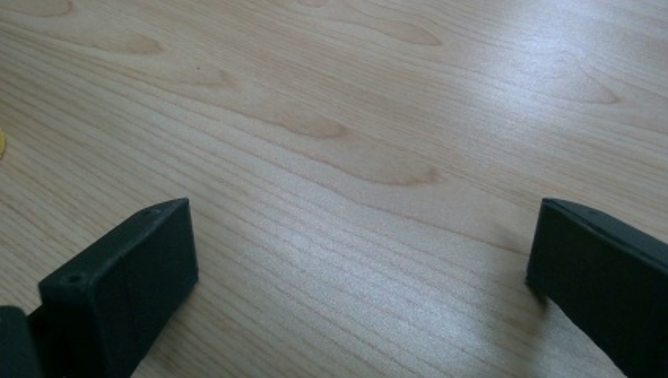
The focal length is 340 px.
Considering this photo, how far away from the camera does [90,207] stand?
4.18 inches

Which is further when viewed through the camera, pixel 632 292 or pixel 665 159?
pixel 665 159

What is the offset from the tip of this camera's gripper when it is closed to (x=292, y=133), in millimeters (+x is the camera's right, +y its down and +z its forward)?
(-23, -26, 6)

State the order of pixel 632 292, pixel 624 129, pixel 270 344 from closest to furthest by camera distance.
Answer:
pixel 632 292, pixel 270 344, pixel 624 129

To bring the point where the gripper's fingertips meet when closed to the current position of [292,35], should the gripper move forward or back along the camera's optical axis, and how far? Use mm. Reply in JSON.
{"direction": "forward", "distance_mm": 27}

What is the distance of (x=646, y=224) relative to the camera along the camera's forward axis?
10.2cm

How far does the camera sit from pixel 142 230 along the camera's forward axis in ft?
0.21

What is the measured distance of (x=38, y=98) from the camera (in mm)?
126

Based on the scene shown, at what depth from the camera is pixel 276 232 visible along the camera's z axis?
102 millimetres

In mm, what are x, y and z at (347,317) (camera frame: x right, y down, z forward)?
(4, 34, 92)

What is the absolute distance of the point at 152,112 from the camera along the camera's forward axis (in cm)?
12.2

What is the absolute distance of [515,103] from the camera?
123 mm

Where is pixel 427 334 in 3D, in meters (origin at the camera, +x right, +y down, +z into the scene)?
(0.025, 0.038, 0.089)

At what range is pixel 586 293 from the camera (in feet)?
0.23

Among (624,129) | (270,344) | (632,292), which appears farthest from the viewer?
(624,129)

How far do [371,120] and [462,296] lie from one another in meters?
0.06

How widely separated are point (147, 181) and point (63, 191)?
0.03 m

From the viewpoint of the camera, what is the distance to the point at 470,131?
0.12 m

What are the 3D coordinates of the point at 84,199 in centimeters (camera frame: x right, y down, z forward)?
(-7.9, 0.3, 10.8)

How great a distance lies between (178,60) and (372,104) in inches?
3.07

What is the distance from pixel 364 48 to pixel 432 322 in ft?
0.34

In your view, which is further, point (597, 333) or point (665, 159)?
point (665, 159)

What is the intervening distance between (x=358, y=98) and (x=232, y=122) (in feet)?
0.15

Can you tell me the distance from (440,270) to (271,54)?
0.331ft

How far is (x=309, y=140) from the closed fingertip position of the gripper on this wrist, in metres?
0.03

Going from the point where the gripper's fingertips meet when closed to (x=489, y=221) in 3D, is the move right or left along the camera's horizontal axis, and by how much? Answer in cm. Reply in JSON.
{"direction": "right", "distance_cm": 3.8}

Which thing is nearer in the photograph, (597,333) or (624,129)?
(597,333)
